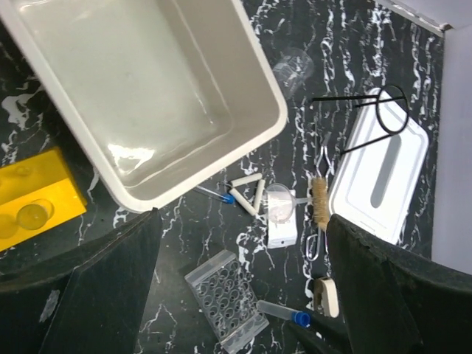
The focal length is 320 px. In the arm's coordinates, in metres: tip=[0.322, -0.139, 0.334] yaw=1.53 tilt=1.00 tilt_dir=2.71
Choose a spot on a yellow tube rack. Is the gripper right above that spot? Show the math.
Yellow tube rack: at (1, 206)
Spot straight below the gripper: (150, 201)
Error right in the picture ~ -0.120 m
Error up in the picture ~ -0.005 m
Picture right, in the arm's axes = (cos(yaw), sin(yaw)) = (cos(1.53), sin(1.53)) = (0.041, 0.999)
Picture up, in the arm's axes = (-sin(yaw), cos(yaw)) = (-0.999, 0.041)
Move = error right * picture right + error up * picture up = -0.120 * (0.041, 0.999) + (-0.005) * (-0.999, 0.041) = (0.000, -0.120) m
New position = tip + move = (0.322, -0.139) + (0.000, -0.120) = (0.322, -0.259) m
Length of the move = sqrt(0.000**2 + (-0.120)**2) = 0.120 m
Lined up (within 0.02 m)? 0.120 >= 0.02, so no
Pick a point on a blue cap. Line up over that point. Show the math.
Blue cap: at (301, 317)
Spot straight below the gripper: (150, 201)
Error right in the picture ~ 0.136 m
Error up in the picture ~ -0.118 m
Picture right, in the arm's axes = (cos(yaw), sin(yaw)) = (cos(1.53), sin(1.53)) = (0.041, 0.999)
Picture up, in the arm's axes = (-sin(yaw), cos(yaw)) = (-0.999, 0.041)
Move = error right * picture right + error up * picture up = 0.136 * (0.041, 0.999) + (-0.118) * (-0.999, 0.041) = (0.123, 0.131) m
New position = tip + move = (0.322, -0.139) + (0.123, 0.131) = (0.445, -0.008) m
Length of the move = sqrt(0.123**2 + 0.131**2) = 0.180 m
Lined up before moving (within 0.02 m)? 0.180 >= 0.02, so no
